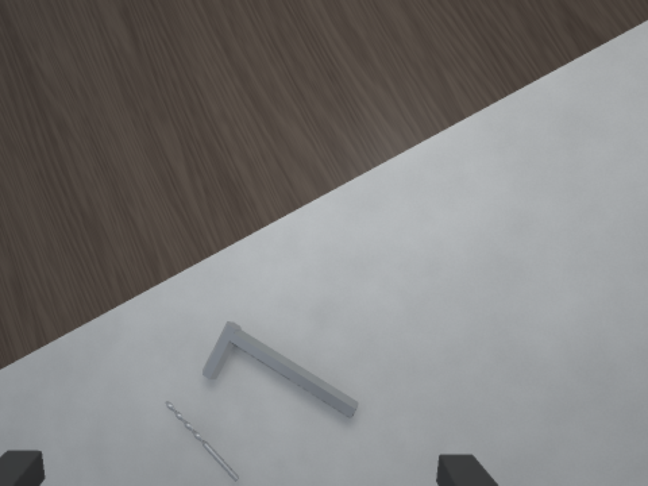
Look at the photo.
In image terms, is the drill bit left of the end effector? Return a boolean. true
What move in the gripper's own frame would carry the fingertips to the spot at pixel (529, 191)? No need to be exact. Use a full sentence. Your fingertips get to the spot at pixel (529, 191) if you move the hand 13 cm to the right, 7 cm up and 10 cm forward.
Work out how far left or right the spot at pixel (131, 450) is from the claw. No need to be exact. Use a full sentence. The left-right offset of the spot at pixel (131, 450) with respect to the end effector is 8 cm to the left.
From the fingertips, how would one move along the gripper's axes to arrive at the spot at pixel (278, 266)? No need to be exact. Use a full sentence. The displacement from the fingertips to the spot at pixel (278, 266) in the end-effector frame is 1 cm to the right, 2 cm up and 13 cm forward.
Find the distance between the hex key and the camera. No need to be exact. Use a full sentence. From the viewpoint of this photo, the hex key is 21 cm away.
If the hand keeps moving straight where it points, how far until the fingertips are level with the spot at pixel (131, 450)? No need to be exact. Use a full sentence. The approach depth from the fingertips to the spot at pixel (131, 450) is about 12 cm.
